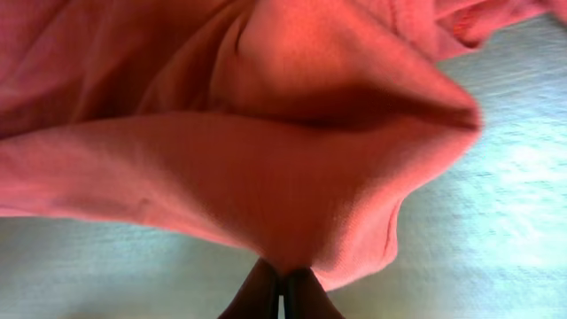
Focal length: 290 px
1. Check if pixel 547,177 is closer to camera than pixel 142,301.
yes
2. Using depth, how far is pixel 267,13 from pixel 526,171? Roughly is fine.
about 153 millimetres
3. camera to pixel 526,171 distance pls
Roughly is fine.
about 148 millimetres
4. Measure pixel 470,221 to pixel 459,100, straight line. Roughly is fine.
about 79 millimetres
